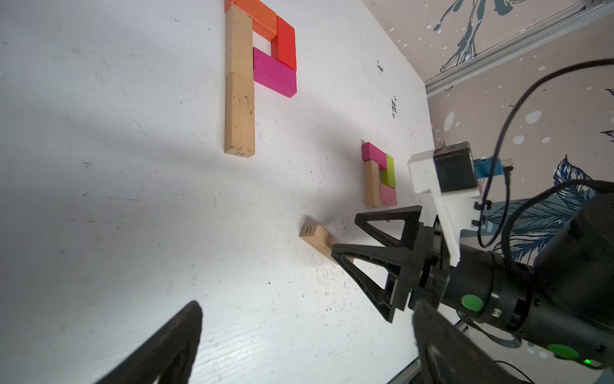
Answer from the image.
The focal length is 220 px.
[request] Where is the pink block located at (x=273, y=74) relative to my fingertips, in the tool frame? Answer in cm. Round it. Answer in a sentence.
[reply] Measured from the fingertips in the gripper's own frame, the pink block located at (x=273, y=74) lies 4 cm left, 9 cm up and 21 cm forward.
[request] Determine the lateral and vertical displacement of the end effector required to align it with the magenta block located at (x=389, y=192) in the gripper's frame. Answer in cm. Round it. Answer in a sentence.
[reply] The gripper should go 15 cm right and 10 cm down.
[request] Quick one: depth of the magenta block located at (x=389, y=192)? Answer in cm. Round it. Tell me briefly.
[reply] Close to 39 cm.
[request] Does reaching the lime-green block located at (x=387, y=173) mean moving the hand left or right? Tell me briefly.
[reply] Should be right.
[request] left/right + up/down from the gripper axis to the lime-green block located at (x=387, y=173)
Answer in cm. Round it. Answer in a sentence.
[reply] You'd move 15 cm right and 7 cm down.
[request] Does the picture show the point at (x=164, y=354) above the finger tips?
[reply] No.
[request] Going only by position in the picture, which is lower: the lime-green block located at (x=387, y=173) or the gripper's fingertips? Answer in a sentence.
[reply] The gripper's fingertips are lower in the picture.
